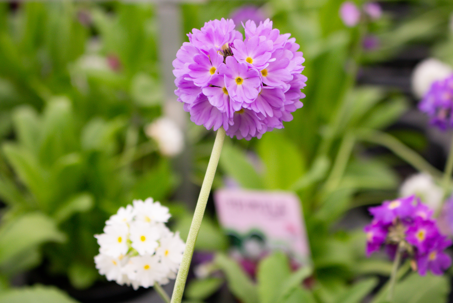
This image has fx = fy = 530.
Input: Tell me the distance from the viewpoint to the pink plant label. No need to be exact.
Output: 419 millimeters
